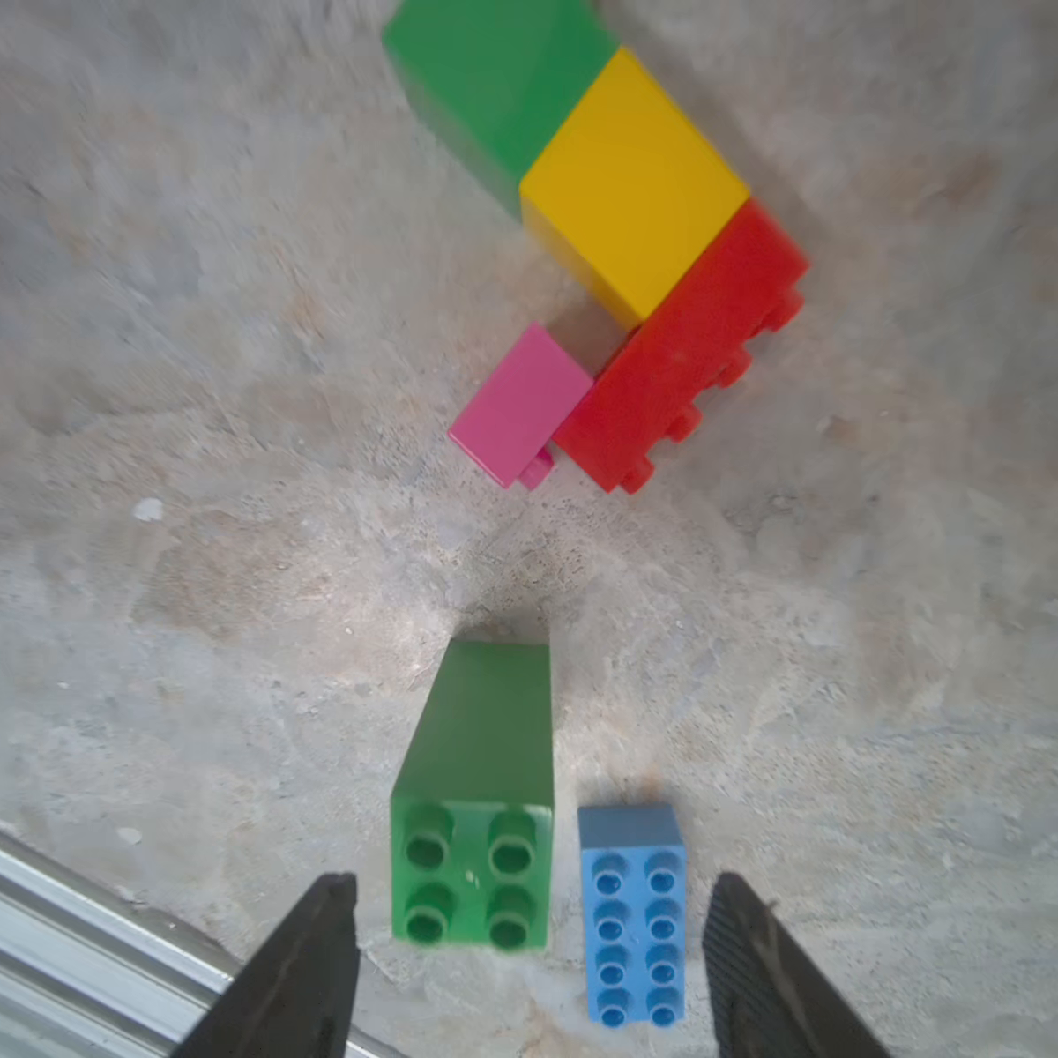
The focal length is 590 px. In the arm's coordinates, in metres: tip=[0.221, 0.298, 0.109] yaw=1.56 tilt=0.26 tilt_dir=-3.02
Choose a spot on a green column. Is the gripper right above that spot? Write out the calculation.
Green column: pixel (479, 733)
Spot straight below the gripper: (536, 818)
Gap right in the image: about -0.014 m
Gap up in the image: about 0.004 m
Image right, in the arm's axes = (cos(yaw), sin(yaw)) = (cos(1.56), sin(1.56)) = (0.011, 1.000)
Image up, in the arm's axes = (-sin(yaw), cos(yaw)) = (-1.000, 0.011)
Move = gap right * image right + gap up * image up = -0.014 * (0.011, 1.000) + 0.004 * (-1.000, 0.011) = (-0.004, -0.014) m
Goal = tip + move = (0.221, 0.298) + (-0.004, -0.014) = (0.217, 0.284) m
Length of the move = sqrt((-0.004)^2 + (-0.014)^2) = 0.015 m
Lined up (within 0.02 m)? 0.015 < 0.02, so yes
